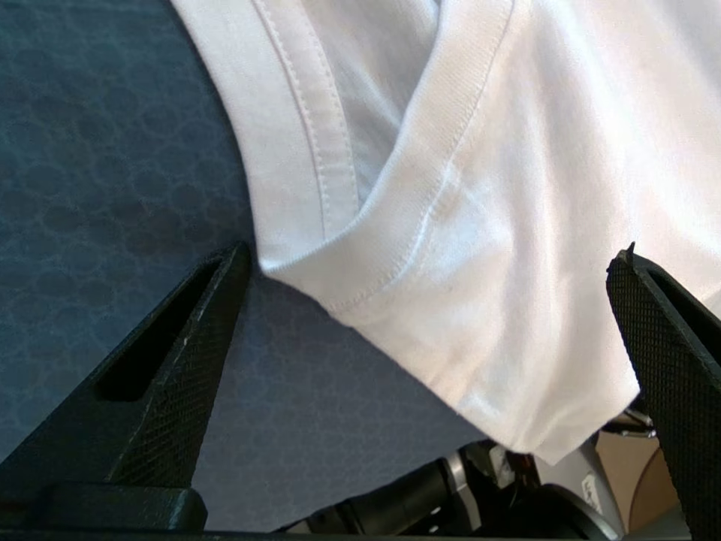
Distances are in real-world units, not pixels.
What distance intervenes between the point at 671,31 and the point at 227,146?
13.2cm

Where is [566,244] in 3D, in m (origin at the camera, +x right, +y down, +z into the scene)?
(0.058, -0.007, 0.134)

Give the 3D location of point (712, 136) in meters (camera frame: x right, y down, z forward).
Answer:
(0.116, -0.044, 0.153)

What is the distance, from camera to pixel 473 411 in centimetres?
14.4

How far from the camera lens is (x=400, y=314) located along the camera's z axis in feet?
0.408

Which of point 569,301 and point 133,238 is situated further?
point 569,301

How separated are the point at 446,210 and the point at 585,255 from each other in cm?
4.8

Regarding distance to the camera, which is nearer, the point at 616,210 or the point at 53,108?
the point at 53,108

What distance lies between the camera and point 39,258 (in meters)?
0.103

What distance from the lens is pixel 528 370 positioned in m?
0.142

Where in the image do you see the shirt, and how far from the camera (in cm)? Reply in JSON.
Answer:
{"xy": [547, 149], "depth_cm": 12.4}

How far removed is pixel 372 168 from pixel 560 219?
0.054m

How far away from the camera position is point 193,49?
10.7cm

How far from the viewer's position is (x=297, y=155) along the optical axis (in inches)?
4.50

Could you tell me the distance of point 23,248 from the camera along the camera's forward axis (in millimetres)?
102

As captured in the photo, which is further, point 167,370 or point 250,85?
point 250,85

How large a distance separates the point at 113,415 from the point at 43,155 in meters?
0.057

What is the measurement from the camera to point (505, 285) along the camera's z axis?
0.130 m
